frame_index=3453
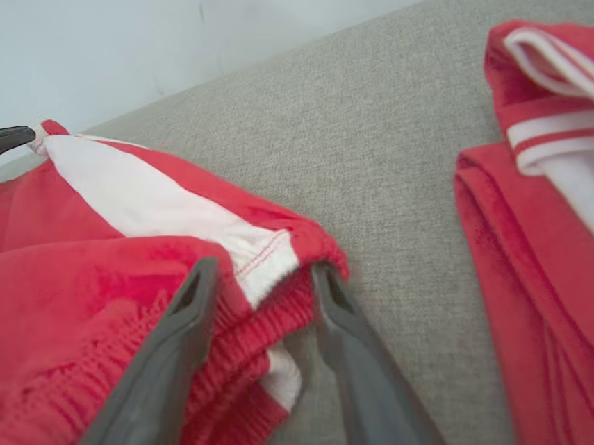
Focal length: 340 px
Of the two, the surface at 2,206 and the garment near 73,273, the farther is the surface at 2,206.
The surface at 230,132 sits 7.2 inches from the camera.
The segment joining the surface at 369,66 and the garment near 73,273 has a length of 6.3 inches.
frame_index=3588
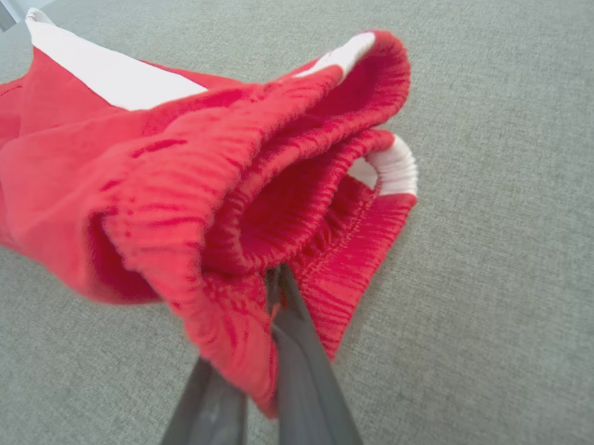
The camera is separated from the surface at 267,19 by 9.3 inches.
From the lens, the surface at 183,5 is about 11.0 inches away.
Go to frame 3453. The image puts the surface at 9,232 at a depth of 7.2 inches.
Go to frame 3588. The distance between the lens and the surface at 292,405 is 2.4 inches.
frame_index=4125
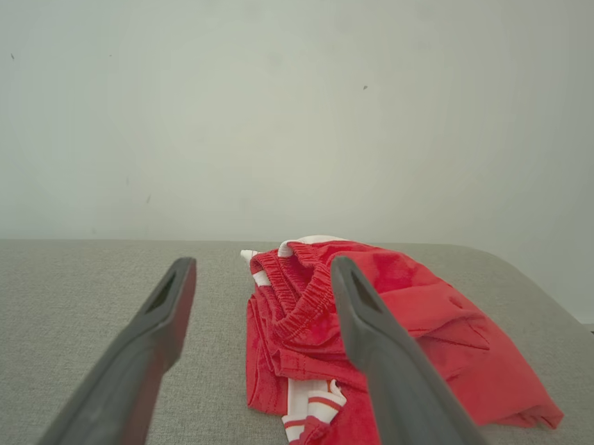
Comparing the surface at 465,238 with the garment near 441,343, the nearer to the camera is the garment near 441,343.
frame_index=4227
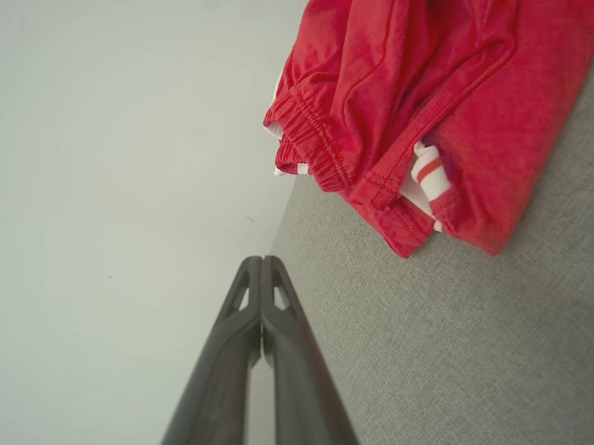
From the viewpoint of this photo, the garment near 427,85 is 6.1 inches away.
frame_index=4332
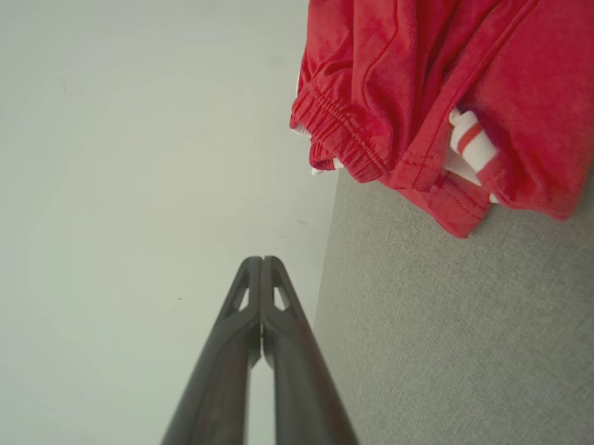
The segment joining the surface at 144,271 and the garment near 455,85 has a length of 25.0 inches.
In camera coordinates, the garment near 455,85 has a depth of 5.4 inches.
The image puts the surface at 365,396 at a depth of 11.3 inches.
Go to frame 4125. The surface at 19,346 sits 10.1 inches from the camera.
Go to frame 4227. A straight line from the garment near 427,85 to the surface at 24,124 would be 22.8 inches long.
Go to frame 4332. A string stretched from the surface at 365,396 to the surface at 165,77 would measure 19.2 inches.
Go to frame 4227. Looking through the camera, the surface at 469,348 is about 6.0 inches away.
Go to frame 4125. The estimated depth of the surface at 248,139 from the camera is 22.2 inches.
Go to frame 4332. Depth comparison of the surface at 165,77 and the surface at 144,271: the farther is the surface at 144,271.
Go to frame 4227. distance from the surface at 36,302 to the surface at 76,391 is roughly 9.1 inches
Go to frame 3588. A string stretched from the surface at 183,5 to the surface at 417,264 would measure 11.2 inches.
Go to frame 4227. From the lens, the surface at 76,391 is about 27.9 inches away.
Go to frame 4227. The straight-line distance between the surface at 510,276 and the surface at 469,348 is 1.4 inches.
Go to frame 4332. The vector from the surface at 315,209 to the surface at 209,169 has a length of 7.7 inches.
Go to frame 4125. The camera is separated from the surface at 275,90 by 21.2 inches.
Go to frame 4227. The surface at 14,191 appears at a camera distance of 20.8 inches.
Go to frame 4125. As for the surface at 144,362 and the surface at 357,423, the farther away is the surface at 357,423.
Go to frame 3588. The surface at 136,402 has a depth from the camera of 4.6 inches.
